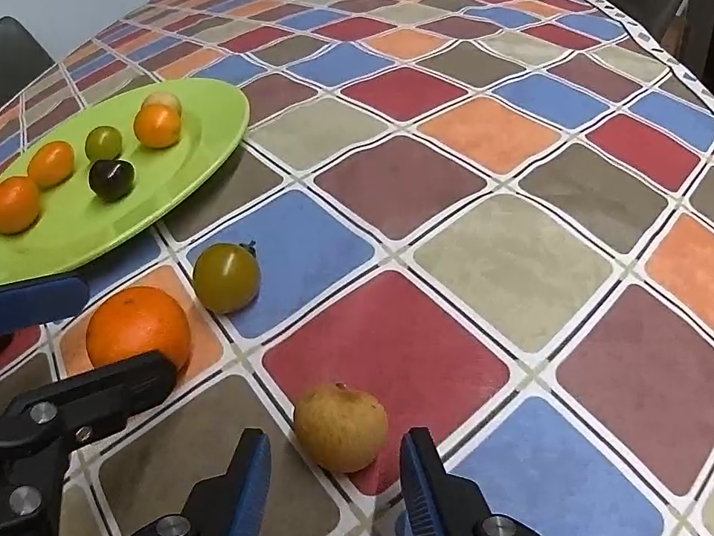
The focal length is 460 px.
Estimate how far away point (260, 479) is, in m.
0.102
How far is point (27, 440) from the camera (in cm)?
8.3
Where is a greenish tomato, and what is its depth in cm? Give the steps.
Position in the image: (227, 277)
Edge pixels: (226, 243), (226, 315)
Size in the image = 315 - 243 = 72 px
True size ≈ 2.8 cm
Depth = focal length · true size / size in the image = 460 · 2.8 / 72 = 17.9 cm
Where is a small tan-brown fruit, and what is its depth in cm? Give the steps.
Position in the image: (340, 426)
Edge pixels: (293, 422), (388, 436)
Size in the image = √((388 - 293)² + (436 - 422)²) = 96 px
True size ≈ 2.8 cm
Depth = focal length · true size / size in the image = 460 · 2.8 / 96 = 13.4 cm
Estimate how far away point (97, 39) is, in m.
0.638
